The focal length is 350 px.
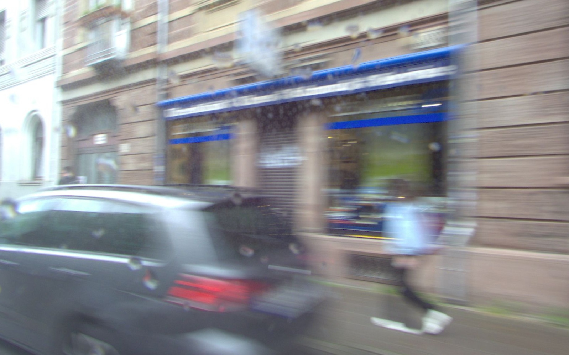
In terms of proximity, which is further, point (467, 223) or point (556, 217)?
point (467, 223)

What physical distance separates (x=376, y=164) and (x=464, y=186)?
5.30 ft

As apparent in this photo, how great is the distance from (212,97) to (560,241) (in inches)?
221

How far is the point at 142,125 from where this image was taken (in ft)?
25.3

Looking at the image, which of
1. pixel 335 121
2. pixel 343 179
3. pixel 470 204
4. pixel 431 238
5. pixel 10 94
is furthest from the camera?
pixel 10 94

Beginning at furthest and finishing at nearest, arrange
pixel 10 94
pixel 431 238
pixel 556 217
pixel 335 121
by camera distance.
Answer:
1. pixel 10 94
2. pixel 335 121
3. pixel 556 217
4. pixel 431 238

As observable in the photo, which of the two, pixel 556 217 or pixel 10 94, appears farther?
pixel 10 94

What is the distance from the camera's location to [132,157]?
25.8ft

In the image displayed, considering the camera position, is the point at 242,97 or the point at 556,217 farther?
the point at 242,97

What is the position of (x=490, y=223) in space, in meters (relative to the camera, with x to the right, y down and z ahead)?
(2.48, 0.53, 4.29)

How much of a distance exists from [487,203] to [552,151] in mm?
852

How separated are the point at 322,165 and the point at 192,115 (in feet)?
9.59

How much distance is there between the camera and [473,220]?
4.39 meters

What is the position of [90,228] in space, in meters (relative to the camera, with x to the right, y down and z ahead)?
(-1.39, 0.35, 2.46)

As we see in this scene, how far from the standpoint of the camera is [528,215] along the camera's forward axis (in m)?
4.06

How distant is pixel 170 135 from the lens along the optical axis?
7.55 m

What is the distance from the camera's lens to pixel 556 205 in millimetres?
3985

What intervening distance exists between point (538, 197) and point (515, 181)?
0.91 ft

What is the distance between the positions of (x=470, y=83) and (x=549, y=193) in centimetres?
154

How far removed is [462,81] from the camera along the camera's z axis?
185 inches

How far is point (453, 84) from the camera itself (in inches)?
186

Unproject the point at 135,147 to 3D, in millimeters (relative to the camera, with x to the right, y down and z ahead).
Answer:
(-3382, -662, 7806)

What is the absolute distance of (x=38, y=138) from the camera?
11.1 m
